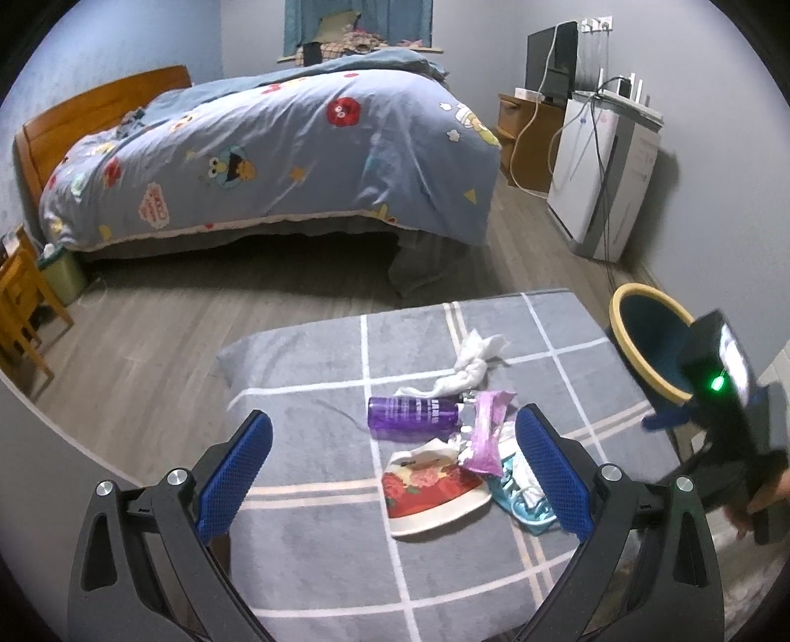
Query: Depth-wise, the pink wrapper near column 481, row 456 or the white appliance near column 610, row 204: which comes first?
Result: pink wrapper
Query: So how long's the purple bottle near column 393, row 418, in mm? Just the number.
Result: 91
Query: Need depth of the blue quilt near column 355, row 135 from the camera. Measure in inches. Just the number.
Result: 21.8
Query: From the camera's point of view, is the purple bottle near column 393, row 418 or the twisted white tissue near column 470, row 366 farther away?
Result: twisted white tissue
